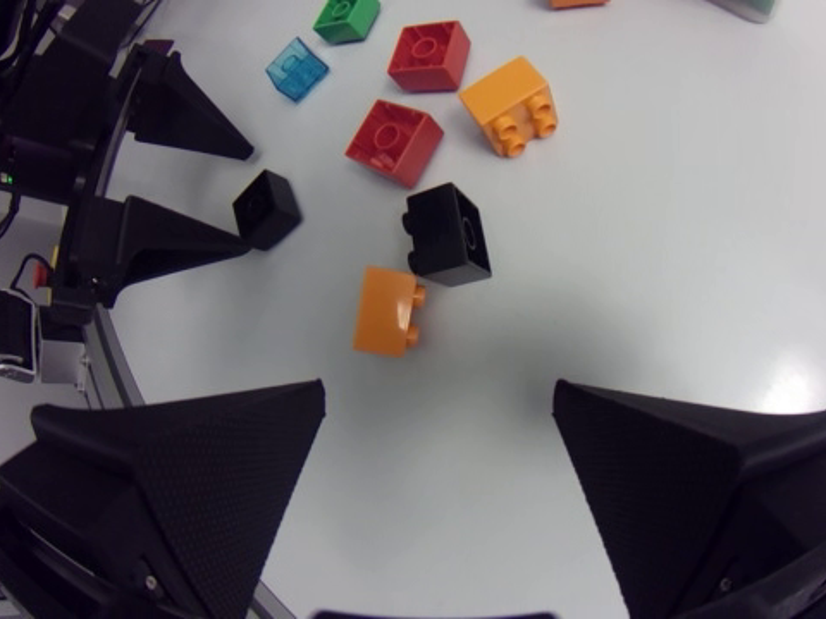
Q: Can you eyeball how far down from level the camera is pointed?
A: 63 degrees
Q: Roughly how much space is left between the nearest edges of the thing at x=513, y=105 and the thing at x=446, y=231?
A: 0.9 inches
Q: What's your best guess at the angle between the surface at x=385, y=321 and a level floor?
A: 31 degrees
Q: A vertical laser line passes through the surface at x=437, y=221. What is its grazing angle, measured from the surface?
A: 90 degrees
